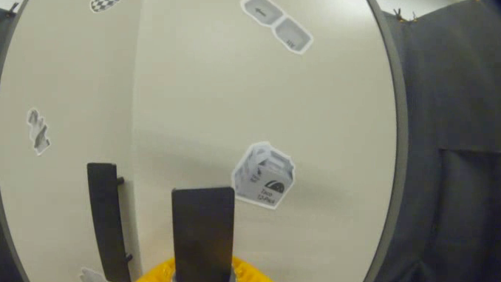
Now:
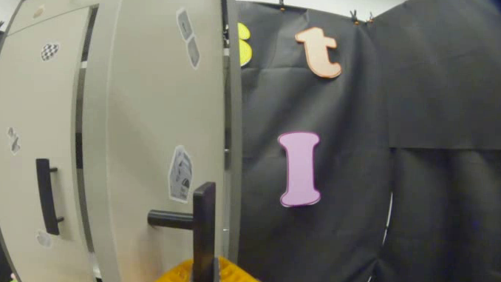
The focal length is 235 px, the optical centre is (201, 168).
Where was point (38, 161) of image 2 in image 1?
[92, 167]
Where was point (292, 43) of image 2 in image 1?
hidden
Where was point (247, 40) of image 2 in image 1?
hidden
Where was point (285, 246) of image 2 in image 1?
hidden
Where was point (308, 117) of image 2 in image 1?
hidden
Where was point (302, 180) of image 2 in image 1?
hidden
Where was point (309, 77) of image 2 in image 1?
hidden
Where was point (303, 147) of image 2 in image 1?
hidden
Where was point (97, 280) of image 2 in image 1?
out of view
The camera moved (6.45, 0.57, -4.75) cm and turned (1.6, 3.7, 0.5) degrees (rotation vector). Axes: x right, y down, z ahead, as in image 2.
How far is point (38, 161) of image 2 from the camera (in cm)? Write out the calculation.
Same point in image 1: (92, 167)
Lens distortion: too large to triangulate
Estimated depth: about 14.2 cm
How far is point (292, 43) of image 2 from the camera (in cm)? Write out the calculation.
Same point in image 1: hidden, so can't triangulate
Estimated depth: about 35.4 cm
